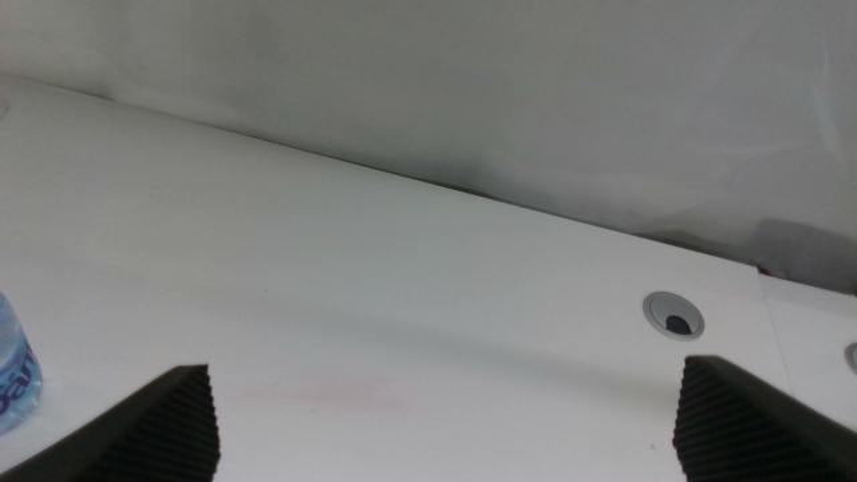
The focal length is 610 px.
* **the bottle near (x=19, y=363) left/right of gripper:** left
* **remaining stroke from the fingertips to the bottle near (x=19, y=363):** 8.3 in
